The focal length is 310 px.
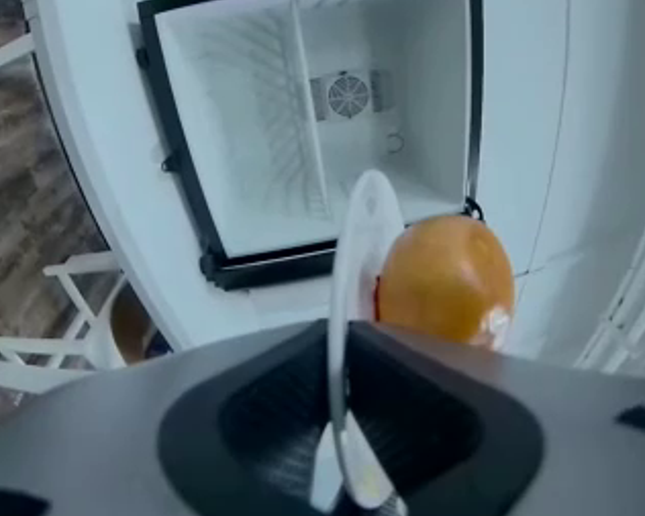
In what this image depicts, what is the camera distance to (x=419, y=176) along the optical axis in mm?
601

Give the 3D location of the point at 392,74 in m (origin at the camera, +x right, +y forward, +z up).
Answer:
(0.141, 0.529, 0.363)

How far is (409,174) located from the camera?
0.616 m

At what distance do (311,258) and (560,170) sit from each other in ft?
4.625

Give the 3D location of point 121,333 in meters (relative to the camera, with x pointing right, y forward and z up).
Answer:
(-0.465, 0.682, -0.196)

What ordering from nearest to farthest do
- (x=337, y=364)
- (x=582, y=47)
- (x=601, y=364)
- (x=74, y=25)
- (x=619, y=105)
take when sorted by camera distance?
1. (x=337, y=364)
2. (x=74, y=25)
3. (x=582, y=47)
4. (x=619, y=105)
5. (x=601, y=364)

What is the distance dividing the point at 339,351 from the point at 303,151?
1.872 ft

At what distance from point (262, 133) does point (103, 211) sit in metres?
0.370

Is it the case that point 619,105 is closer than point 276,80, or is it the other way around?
point 276,80

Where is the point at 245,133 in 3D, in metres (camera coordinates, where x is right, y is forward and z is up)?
(-0.160, 0.581, 0.246)

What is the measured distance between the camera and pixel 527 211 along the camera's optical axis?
4.376ft

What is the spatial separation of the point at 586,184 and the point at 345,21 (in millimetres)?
1606

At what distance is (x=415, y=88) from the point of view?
1.714 feet

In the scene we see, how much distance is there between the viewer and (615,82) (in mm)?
908

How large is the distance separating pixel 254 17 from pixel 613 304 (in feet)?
8.568

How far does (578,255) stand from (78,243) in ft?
8.710

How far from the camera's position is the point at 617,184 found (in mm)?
1315

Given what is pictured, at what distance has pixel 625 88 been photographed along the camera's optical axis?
929 mm

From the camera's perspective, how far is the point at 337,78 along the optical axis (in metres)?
0.524

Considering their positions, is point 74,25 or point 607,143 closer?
point 74,25

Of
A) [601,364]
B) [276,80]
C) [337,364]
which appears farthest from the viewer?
[601,364]

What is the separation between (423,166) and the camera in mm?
595
